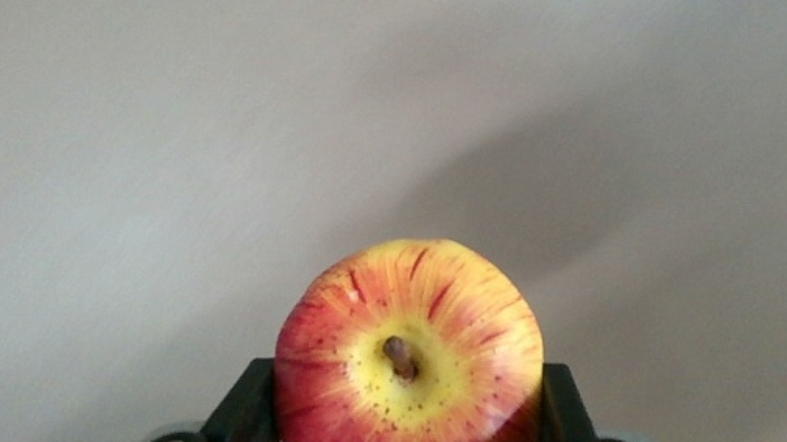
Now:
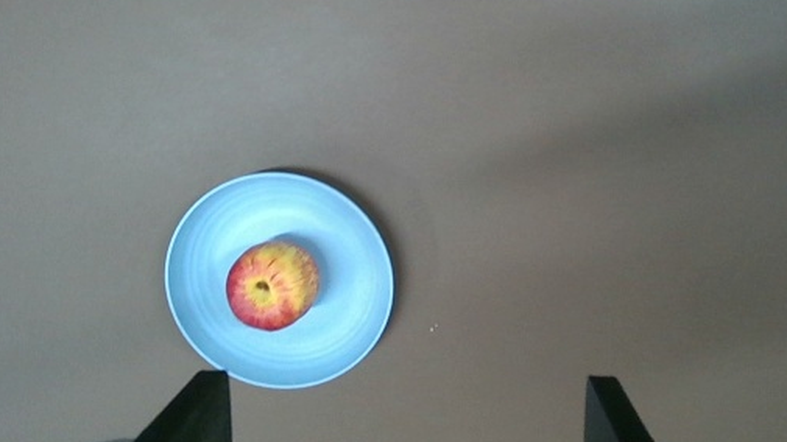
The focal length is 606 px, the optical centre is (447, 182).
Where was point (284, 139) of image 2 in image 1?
[43, 423]
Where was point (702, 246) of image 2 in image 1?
[765, 406]
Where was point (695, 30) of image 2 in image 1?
[675, 86]
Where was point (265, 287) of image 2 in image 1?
out of view
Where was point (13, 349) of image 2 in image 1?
out of view
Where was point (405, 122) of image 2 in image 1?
[250, 341]
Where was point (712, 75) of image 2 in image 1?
[717, 148]
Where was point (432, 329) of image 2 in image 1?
out of view
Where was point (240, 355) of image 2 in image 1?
out of view
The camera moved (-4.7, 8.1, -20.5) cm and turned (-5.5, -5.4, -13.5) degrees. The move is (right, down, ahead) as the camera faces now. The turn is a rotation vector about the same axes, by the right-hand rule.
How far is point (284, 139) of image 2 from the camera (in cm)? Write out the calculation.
In image 1: (43, 423)
Lens distortion: small
Without the rotation = (43, 423) rotated by (5.5, 5.4, 13.5) degrees = (95, 262)
Shift in x = 95 - 284 = -189 px
Pixels from centre = 95 - 447 = -352 px
Depth = (focal length * move right - pixels from centre * move ahead) / shift = (606 * (-4.7) - (-352) * (-20.5)) / (-189) = (-2848.2 - 7216) / (-189) = -10064.2 / (-189) = 53.2 cm
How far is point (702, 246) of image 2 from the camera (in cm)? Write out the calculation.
In image 1: (765, 406)
Lens distortion: small
Without the rotation = (765, 406) rotated by (5.5, 5.4, 13.5) degrees = (771, 427)
Shift in y = 427 - 246 = 181 px
Pixels from centre = 427 - 182 = 245 px
Depth = (focal length * move down - pixels from centre * move ahead) / shift = (606 * 8.1 - 245 * (-20.5)) / 181 = (4908.6 - (-5022.5)) / 181 = 9931.1 / 181 = 54.9 cm
